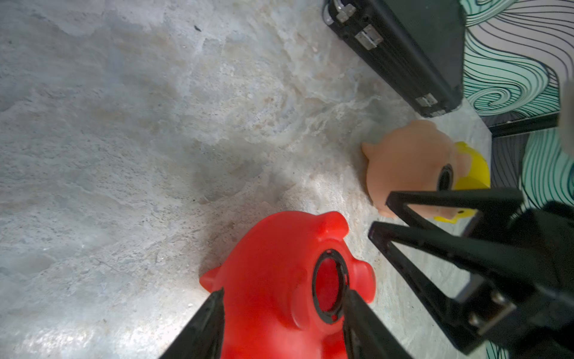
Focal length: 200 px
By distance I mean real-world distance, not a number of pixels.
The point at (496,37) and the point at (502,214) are 55.5 centimeters apart.
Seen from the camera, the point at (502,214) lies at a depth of 13.4 centimeters.
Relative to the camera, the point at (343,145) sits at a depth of 28.8 centimeters.
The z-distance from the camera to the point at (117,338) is 15.5 centimeters.
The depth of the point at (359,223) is 29.8 centimeters.
